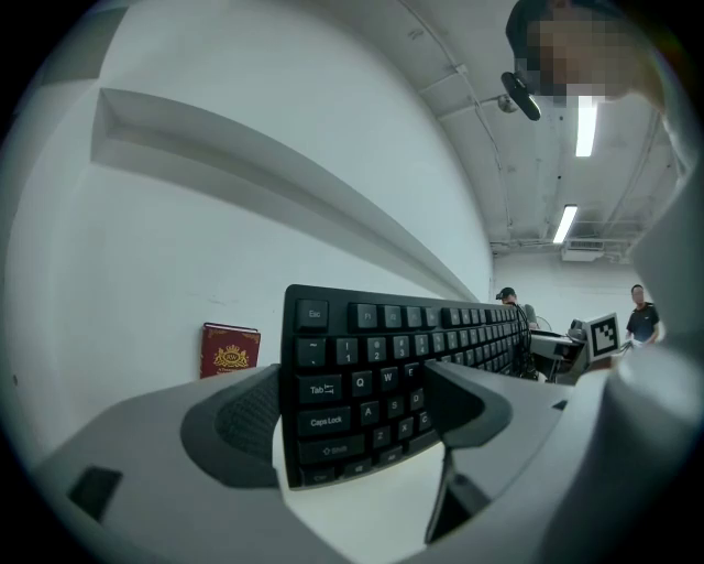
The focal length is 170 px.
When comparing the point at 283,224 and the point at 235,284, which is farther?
the point at 283,224

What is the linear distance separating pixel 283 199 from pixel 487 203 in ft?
9.545

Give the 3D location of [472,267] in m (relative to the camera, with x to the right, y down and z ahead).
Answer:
(1.302, -0.153, 1.566)

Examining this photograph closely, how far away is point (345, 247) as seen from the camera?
68.7cm

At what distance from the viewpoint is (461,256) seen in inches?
49.91

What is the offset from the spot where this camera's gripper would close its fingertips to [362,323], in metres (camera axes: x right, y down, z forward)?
(-0.001, -0.027, -0.009)

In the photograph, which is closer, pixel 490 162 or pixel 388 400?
pixel 388 400

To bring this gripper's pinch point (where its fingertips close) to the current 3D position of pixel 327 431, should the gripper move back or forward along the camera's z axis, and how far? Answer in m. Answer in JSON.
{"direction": "back", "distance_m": 0.031}

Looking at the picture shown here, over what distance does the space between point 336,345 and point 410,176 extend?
0.905 metres

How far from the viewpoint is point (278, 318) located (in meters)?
0.513

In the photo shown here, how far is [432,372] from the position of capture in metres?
0.089

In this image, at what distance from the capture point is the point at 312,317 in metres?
0.096

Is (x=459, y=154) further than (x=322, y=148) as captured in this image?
Yes

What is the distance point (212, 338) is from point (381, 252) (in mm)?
762

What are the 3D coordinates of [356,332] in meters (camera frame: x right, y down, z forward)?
(0.003, 0.032, 0.101)

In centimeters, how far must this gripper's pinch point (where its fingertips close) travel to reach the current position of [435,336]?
5.5

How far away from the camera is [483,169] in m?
1.524

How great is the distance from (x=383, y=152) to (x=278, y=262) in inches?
24.18

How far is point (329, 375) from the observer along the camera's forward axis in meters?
0.090

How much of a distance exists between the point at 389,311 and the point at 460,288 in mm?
1750

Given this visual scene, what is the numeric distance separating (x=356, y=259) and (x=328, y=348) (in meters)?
0.647

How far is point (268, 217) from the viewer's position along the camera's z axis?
485 millimetres

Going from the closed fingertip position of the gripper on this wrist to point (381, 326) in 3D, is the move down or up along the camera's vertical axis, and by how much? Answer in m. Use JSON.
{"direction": "up", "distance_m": 0.024}

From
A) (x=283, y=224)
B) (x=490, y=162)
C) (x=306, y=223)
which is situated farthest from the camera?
(x=490, y=162)

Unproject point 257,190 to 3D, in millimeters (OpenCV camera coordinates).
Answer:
(-302, -293, 453)

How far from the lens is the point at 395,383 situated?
98 millimetres

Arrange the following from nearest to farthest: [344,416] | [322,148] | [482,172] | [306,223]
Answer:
[344,416], [322,148], [306,223], [482,172]
